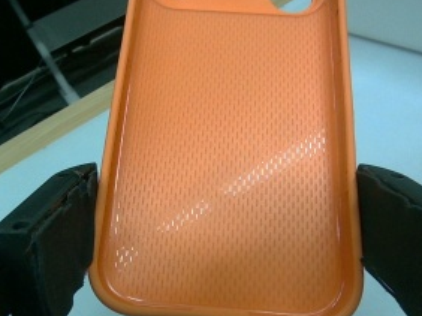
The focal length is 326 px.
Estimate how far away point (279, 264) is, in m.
0.088
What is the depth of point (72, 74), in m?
1.882
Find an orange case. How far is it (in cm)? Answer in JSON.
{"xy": [229, 156], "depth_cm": 9.8}
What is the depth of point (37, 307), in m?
0.062
